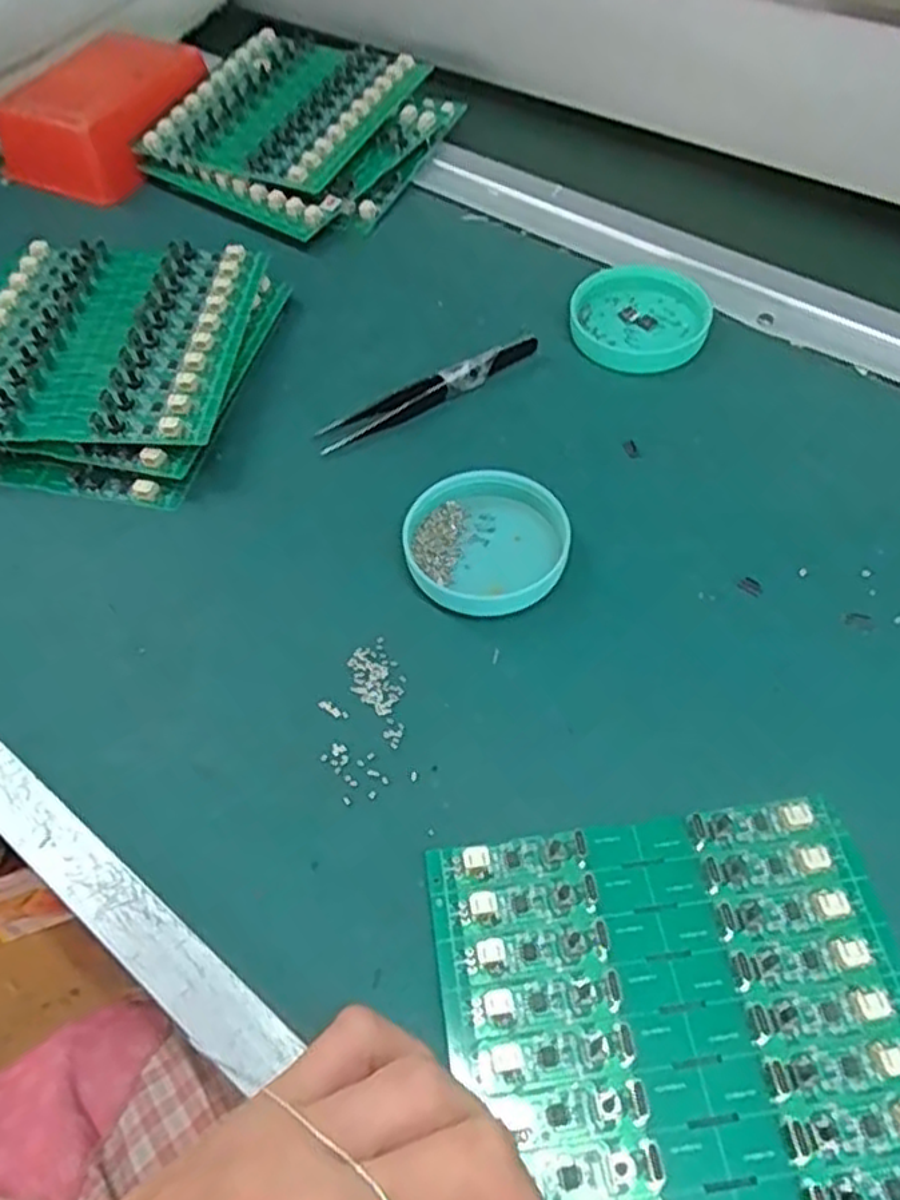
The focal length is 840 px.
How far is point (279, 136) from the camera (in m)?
0.51
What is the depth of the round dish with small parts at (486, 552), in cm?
33.7
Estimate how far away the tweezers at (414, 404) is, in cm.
39.2
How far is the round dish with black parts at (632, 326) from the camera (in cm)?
41.7
